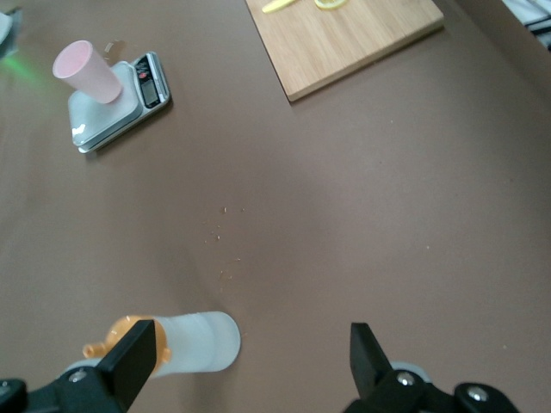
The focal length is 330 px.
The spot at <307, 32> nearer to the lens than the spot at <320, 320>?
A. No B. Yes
A.
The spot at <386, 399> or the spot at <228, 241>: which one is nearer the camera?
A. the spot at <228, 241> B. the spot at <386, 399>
B.
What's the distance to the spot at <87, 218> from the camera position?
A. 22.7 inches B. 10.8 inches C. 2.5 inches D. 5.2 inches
A.
